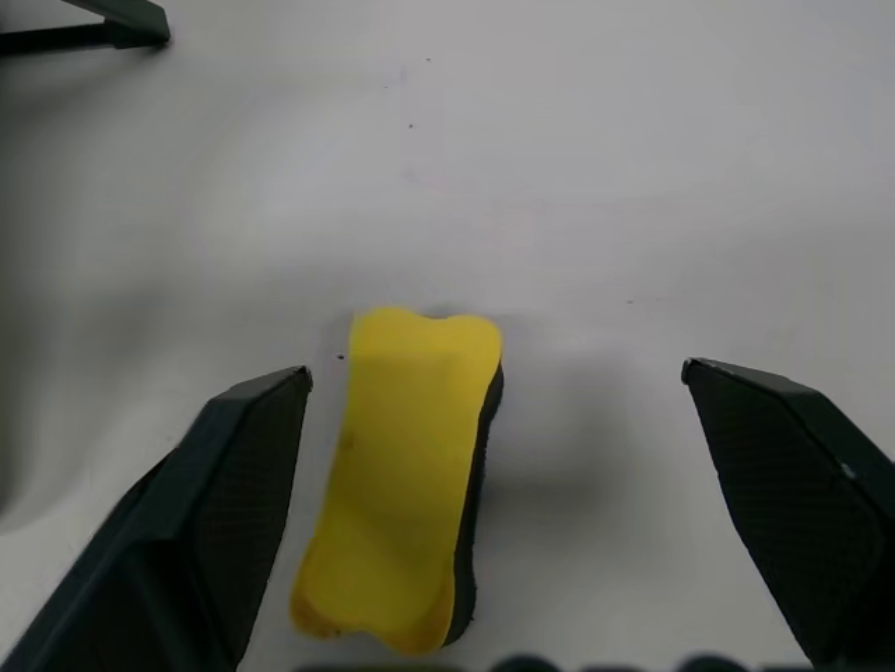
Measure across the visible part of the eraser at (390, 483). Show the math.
Real span: about 6.3 cm
Endpoints: (371, 634), (413, 312)
Apparent span = sqrt((413 - 371)^2 + (634 - 312)^2) = 325 px
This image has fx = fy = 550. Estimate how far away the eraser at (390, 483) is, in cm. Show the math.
Depth = focal length * real span / apparent span = 550 * 6.3 / 325 = 10.7 cm
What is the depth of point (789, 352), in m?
0.13
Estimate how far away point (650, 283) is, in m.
0.14
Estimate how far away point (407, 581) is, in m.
0.10
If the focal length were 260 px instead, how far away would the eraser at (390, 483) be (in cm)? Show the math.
Depth = focal length * real span / apparent span = 260 * 6.3 / 325 = 5.0 cm
